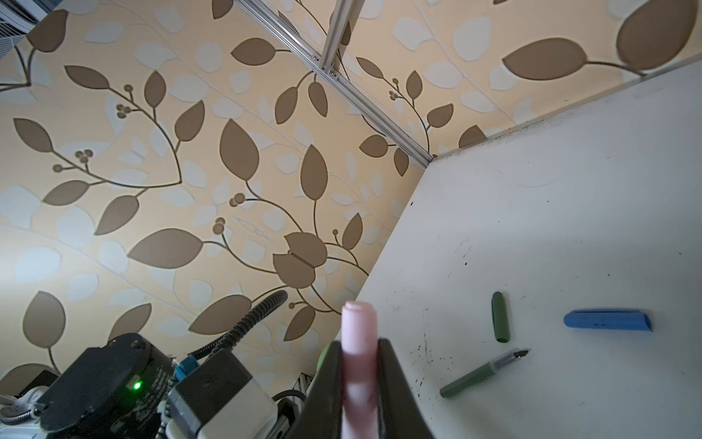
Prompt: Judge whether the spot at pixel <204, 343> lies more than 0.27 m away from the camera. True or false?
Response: True

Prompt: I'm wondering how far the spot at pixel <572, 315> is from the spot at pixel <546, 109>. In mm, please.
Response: Roughly 389 mm

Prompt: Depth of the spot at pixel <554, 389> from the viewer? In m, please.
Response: Roughly 0.232 m

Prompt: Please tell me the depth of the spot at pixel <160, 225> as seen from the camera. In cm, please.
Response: Roughly 61.0 cm

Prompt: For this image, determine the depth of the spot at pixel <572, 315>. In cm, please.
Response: Roughly 24.3 cm

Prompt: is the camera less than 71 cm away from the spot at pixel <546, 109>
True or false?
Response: True

